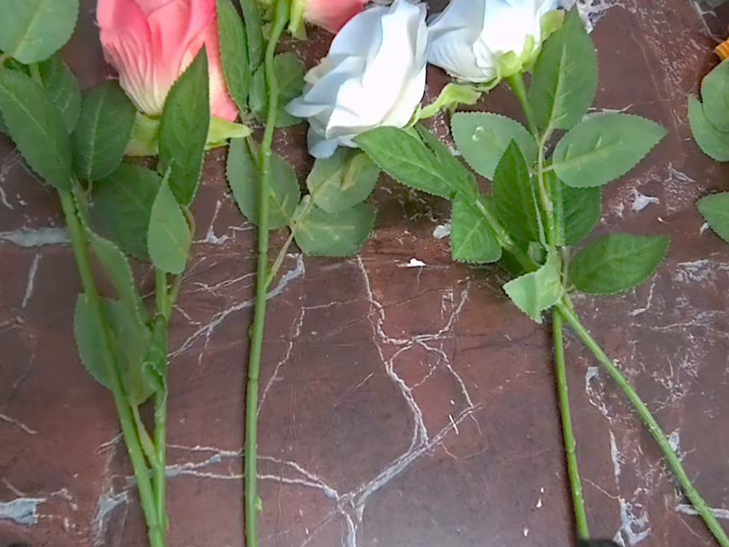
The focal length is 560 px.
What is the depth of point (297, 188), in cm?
28.2
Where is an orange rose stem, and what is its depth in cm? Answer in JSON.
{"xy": [279, 24], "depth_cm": 29.0}
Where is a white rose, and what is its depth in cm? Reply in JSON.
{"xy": [367, 82], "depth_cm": 25.0}
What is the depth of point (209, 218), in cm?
27.2
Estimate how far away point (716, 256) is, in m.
0.382
